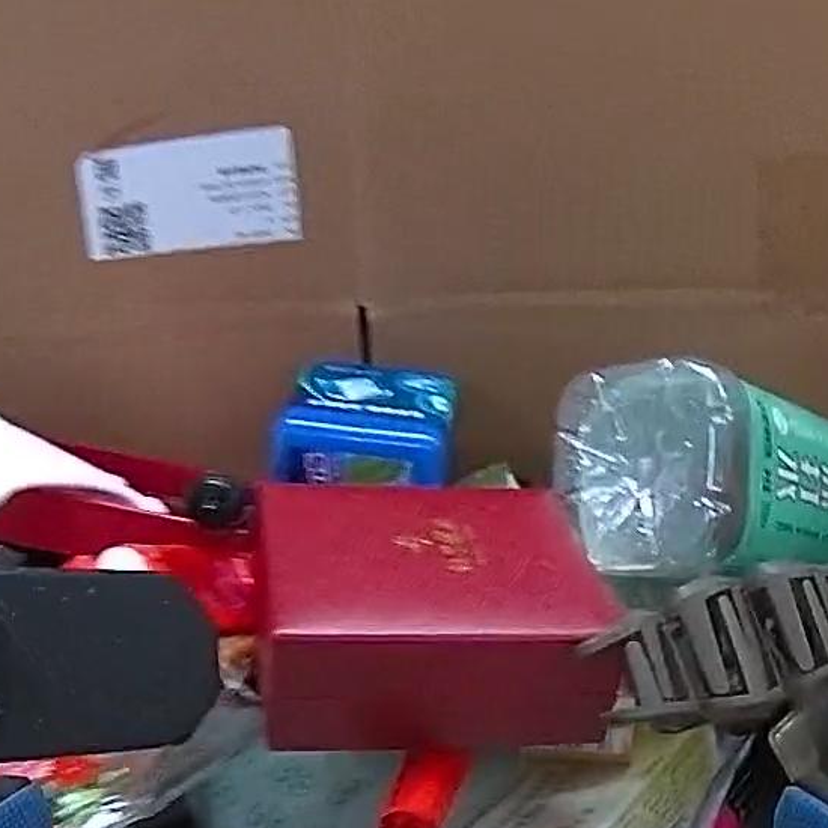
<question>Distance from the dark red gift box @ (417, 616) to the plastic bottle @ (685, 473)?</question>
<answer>The real-world distance between the plastic bottle @ (685, 473) and the dark red gift box @ (417, 616) is approximately 81 mm.</answer>
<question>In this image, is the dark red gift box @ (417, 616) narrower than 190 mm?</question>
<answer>yes</answer>
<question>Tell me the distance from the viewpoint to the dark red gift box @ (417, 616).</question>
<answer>The dark red gift box @ (417, 616) has a depth from the camera of 246 mm.</answer>
